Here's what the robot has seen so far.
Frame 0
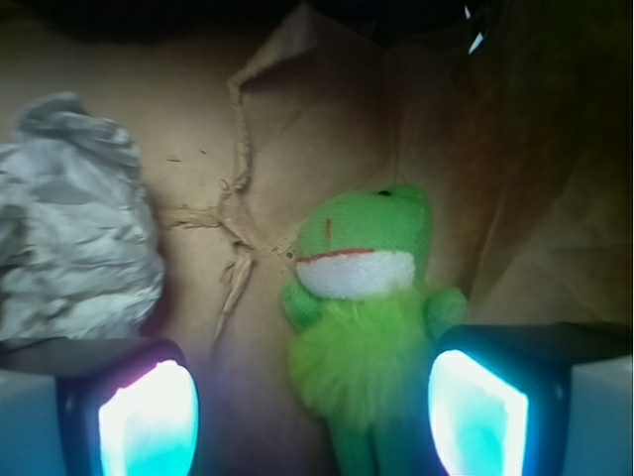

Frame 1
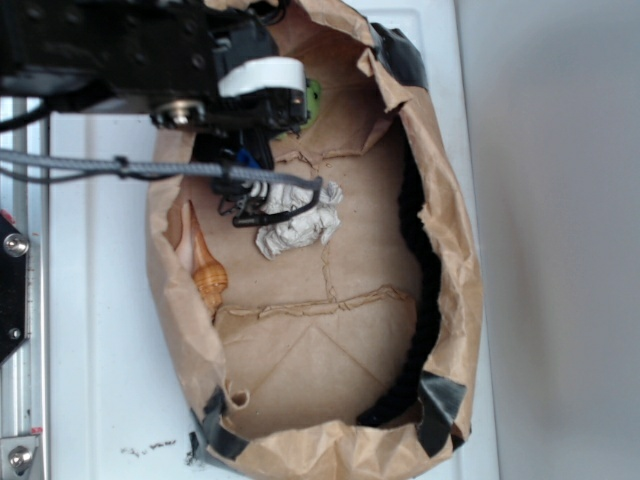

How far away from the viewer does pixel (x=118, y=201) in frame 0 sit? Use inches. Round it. 3
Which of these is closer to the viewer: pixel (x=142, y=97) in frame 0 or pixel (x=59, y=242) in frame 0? pixel (x=59, y=242) in frame 0
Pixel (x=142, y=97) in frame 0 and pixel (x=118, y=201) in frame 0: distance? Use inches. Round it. 2
